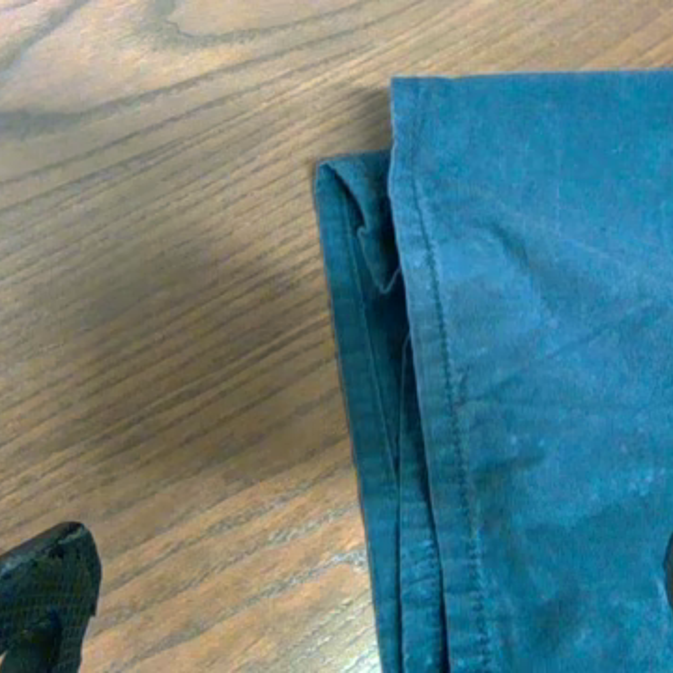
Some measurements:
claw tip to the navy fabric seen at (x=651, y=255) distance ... 204 mm
